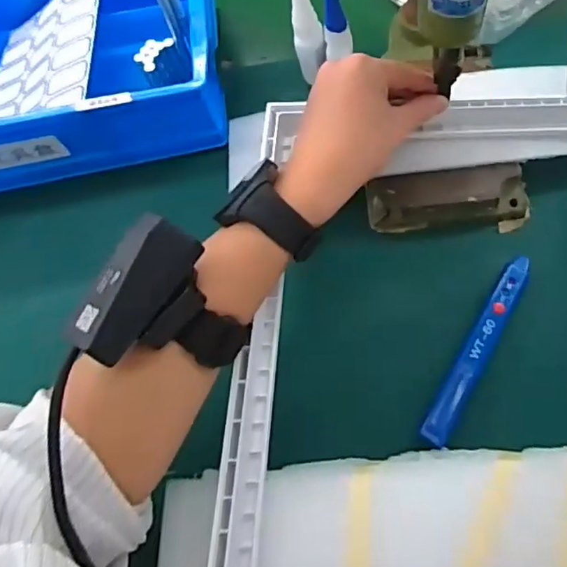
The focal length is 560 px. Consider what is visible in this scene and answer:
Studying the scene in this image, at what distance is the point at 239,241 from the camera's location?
0.338 meters

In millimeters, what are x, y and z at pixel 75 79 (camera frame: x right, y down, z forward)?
(-160, -165, 448)

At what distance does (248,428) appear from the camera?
37.6 centimetres

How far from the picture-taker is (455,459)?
35.4cm

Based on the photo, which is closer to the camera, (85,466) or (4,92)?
(85,466)

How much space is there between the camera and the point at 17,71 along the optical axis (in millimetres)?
511

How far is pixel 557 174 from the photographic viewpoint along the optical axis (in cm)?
40.7

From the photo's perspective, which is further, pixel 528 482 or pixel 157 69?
pixel 157 69

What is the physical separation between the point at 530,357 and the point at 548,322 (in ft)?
0.095

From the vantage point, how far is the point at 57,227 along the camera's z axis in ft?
1.752

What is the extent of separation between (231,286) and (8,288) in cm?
27.4

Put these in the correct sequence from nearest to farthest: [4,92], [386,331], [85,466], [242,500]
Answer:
[85,466] < [242,500] < [386,331] < [4,92]

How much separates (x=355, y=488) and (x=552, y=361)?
0.158 m

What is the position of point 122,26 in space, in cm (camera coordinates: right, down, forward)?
(-13.2, -21.7, 45.8)

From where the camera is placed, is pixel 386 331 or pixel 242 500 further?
pixel 386 331

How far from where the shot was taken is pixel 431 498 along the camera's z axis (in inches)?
13.72

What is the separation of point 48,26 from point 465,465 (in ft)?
1.574

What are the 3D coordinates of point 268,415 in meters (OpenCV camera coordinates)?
(-0.003, 0.073, 0.375)

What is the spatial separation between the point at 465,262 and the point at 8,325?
1.252ft

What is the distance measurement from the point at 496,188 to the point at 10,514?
33.8 centimetres

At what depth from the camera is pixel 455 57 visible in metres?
0.332

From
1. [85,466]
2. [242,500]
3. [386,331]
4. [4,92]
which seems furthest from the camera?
[4,92]

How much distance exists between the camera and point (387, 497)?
1.159 feet
